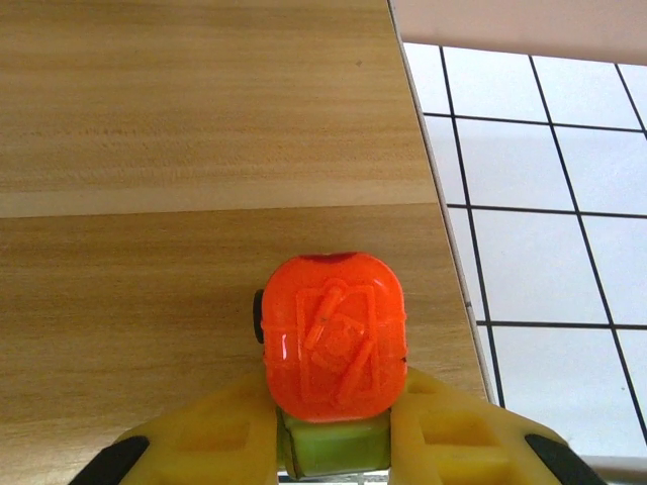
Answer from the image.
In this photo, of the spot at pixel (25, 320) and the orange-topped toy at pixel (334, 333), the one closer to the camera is the orange-topped toy at pixel (334, 333).
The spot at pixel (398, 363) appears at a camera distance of 63 millimeters.
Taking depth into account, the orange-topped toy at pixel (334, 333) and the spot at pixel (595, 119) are 455 millimeters apart.
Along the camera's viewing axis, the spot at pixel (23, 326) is 112 millimeters out.
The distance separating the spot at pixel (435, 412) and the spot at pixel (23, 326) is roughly 113 millimeters.
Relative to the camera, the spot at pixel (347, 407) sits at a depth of 62 millimeters.
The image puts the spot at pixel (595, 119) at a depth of 398 millimeters.
